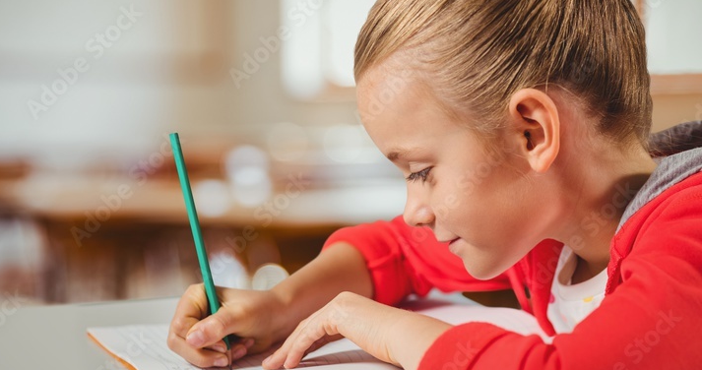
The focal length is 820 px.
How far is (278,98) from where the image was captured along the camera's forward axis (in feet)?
11.5

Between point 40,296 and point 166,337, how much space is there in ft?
6.48

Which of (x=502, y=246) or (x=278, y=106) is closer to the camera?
(x=502, y=246)

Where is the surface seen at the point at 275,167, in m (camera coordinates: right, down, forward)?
(-0.28, -0.06, 2.96)

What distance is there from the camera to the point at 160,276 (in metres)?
2.75

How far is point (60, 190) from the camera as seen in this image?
2609mm

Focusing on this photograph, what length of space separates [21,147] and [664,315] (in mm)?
3071

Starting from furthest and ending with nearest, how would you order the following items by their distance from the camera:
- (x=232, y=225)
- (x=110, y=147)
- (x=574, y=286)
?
(x=110, y=147) → (x=232, y=225) → (x=574, y=286)

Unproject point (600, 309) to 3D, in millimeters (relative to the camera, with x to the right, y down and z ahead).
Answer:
(154, 77, 509)

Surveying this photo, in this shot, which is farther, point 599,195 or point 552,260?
point 552,260

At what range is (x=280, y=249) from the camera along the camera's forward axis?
2.71 m

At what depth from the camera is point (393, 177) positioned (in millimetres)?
2836

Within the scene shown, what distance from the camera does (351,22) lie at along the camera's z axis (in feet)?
11.0

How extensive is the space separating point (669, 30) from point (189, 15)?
1935mm

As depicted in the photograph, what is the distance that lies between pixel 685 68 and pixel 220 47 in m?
1.89

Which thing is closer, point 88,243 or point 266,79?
point 88,243

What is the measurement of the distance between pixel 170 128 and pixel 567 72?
3.02 metres

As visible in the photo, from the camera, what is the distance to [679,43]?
120 inches

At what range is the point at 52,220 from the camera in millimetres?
2618

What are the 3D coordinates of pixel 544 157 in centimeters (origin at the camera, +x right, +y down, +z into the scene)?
(15, -2, 64)

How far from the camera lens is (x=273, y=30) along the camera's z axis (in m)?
3.49

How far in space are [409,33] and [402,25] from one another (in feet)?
0.04

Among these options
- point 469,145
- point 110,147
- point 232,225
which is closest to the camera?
point 469,145
